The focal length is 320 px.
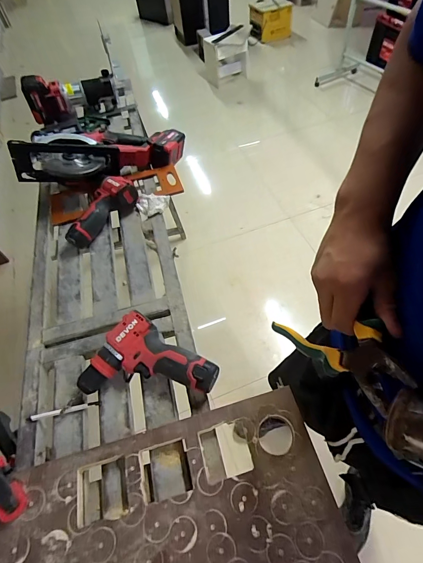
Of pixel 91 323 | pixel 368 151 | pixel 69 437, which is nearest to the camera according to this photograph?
pixel 368 151

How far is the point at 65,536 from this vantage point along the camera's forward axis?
42.3cm

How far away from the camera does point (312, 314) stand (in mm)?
1516

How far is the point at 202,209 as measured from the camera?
1.88m

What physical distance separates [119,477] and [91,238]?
0.47 metres

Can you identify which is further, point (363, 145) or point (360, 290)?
point (363, 145)

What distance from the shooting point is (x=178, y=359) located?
51.2 cm

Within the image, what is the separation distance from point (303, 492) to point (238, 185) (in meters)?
1.74

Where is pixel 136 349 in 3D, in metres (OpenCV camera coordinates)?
(-0.120, 0.108, 0.528)

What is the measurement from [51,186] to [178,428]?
681mm

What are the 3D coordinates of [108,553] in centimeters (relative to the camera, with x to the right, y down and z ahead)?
(-12.5, 33.3, 40.9)

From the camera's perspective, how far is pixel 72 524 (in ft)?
1.41

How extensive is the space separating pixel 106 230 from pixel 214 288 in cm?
93.6

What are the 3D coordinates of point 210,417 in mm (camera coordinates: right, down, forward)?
(-1, 203, 486)

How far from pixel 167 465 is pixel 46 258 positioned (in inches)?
19.03

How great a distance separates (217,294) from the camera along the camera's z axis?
1610mm

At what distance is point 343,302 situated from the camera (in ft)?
0.97

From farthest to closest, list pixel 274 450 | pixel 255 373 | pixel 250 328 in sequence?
1. pixel 250 328
2. pixel 255 373
3. pixel 274 450

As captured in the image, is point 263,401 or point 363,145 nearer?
point 363,145

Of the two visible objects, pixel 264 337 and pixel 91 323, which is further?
pixel 264 337

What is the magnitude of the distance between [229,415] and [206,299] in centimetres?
111.9

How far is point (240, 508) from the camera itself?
0.42 meters

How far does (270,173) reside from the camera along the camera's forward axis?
1.98 meters
